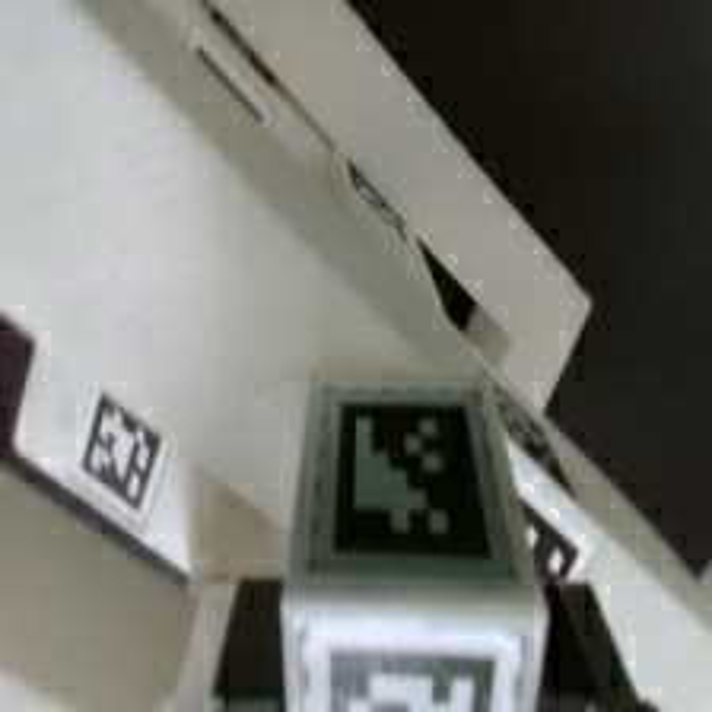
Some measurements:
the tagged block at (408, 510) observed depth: 68 mm
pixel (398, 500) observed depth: 69 mm
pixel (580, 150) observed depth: 187 mm
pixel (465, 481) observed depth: 71 mm
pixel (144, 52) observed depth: 82 mm
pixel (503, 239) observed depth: 163 mm
